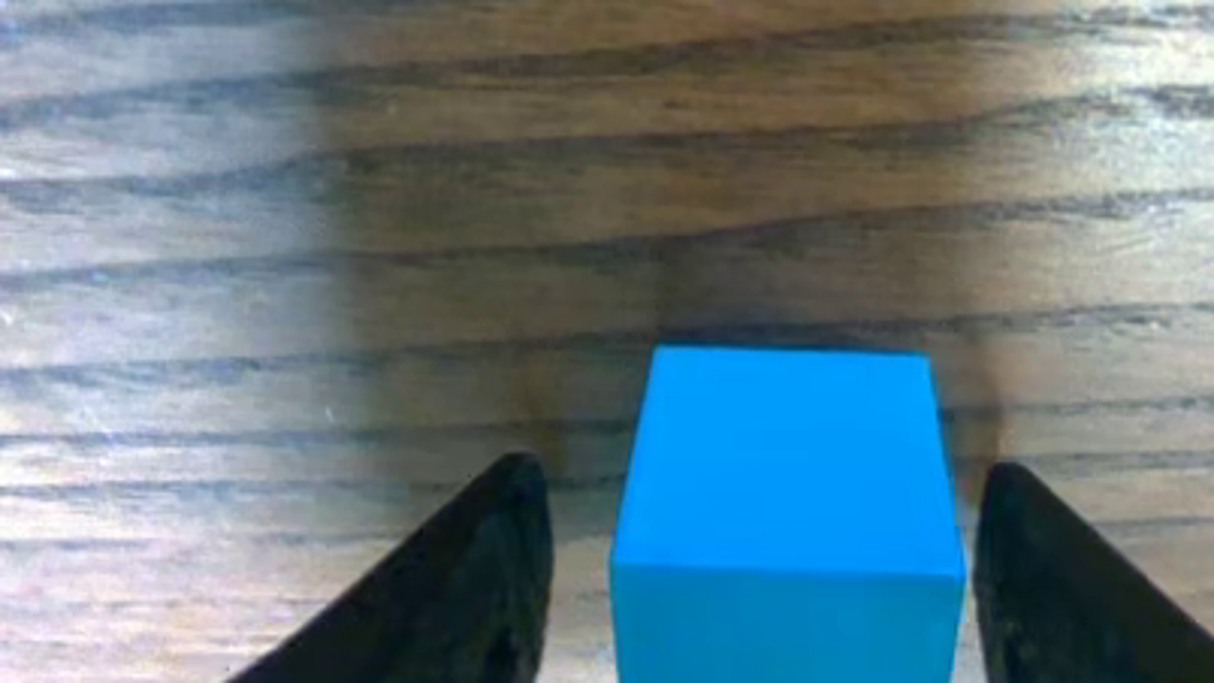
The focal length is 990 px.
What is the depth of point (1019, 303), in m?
0.089
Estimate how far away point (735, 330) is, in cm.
9.1
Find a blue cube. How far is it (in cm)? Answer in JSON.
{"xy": [783, 542], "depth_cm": 7.1}
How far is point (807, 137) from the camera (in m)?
0.082
